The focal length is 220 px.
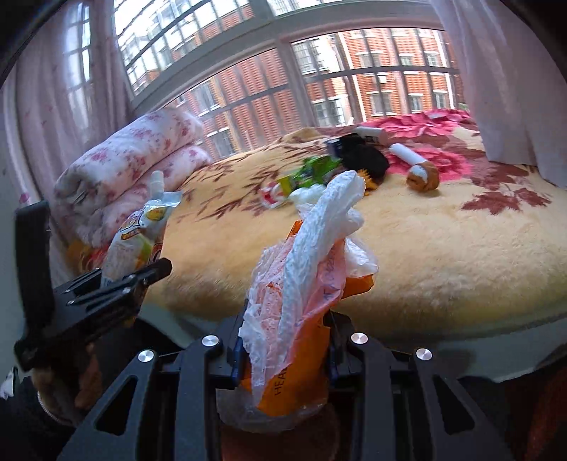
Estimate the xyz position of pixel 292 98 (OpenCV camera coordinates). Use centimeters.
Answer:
(2.5, -53.0, 65.8)

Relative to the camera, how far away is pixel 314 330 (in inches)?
3.16

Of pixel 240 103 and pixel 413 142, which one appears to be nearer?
pixel 413 142

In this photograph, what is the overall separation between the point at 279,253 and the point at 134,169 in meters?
0.660

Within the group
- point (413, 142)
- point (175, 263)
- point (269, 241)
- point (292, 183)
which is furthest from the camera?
point (413, 142)

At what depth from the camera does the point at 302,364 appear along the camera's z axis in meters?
0.075

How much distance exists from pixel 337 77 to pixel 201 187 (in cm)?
66.8

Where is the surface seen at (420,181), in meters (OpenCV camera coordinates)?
(0.201, -0.096, 0.270)

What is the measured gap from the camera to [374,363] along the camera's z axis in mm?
63

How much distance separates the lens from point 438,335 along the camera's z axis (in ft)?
0.456

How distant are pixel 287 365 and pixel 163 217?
17.7cm

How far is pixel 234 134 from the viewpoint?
37.06 inches

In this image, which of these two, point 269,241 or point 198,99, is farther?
point 198,99

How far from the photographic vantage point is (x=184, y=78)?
0.627 m

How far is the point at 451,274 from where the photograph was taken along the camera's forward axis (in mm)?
140

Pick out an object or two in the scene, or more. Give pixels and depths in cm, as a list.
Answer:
- green wrapper (312, 174): 35.5 cm

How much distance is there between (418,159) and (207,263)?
0.399 m

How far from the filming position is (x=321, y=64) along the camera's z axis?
628 millimetres
